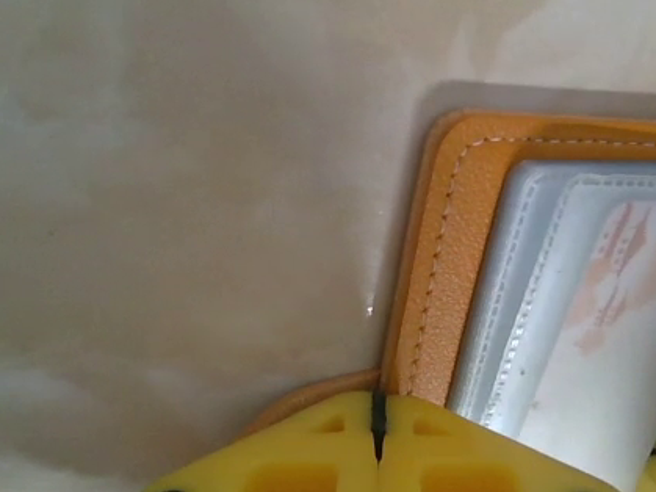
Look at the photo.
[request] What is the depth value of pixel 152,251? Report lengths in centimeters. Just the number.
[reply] 7.4
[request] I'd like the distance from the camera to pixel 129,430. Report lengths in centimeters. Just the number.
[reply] 8.5
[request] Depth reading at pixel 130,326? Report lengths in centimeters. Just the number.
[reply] 7.7
